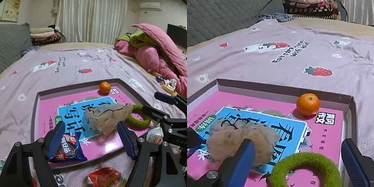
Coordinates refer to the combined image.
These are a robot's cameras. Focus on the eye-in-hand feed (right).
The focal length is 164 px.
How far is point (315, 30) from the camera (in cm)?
88.0
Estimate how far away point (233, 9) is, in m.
0.997
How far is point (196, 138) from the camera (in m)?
0.126
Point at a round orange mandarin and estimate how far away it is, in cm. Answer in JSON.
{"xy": [307, 104], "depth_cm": 26.7}
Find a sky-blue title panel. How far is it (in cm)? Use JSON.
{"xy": [289, 131], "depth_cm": 24.7}
